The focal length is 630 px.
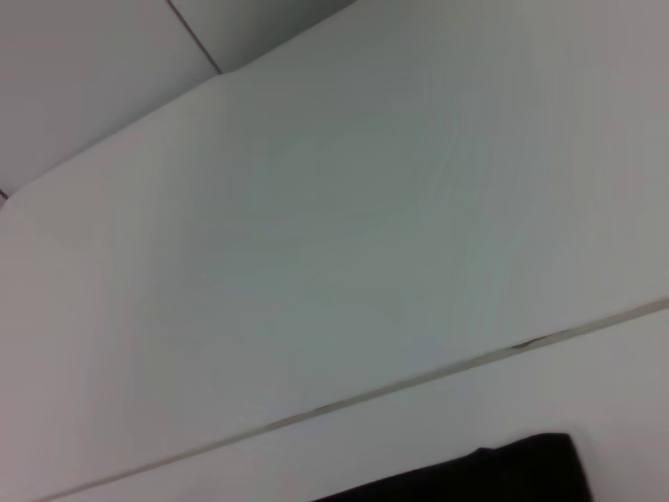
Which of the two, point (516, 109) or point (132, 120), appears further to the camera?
point (132, 120)

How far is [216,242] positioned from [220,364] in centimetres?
14.7

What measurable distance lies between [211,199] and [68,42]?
39.3 centimetres

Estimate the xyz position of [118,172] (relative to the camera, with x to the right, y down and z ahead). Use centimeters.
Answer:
(-27.7, -10.2, 79.7)

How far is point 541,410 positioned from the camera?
27.6cm

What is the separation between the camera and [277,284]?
0.45 meters

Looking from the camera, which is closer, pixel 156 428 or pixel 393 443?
pixel 393 443

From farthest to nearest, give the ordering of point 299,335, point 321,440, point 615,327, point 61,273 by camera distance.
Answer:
point 61,273 > point 299,335 > point 321,440 > point 615,327

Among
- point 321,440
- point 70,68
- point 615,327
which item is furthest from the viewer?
point 70,68

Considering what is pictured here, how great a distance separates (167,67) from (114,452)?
1.929ft

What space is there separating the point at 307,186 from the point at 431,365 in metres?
0.24

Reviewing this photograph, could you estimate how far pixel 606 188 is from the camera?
1.140 feet

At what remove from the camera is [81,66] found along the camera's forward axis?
852mm

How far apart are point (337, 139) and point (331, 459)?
12.20 inches

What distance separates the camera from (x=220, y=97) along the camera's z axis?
0.79 metres

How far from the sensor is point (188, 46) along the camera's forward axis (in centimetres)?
83.7

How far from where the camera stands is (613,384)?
0.878 feet

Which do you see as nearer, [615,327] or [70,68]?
[615,327]

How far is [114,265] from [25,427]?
0.17 m

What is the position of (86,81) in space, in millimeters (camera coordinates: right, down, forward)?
(-344, -233, 866)

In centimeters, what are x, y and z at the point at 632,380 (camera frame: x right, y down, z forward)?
(12.1, 5.2, 26.4)

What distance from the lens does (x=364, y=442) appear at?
0.31 meters

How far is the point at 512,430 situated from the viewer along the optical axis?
0.909 ft
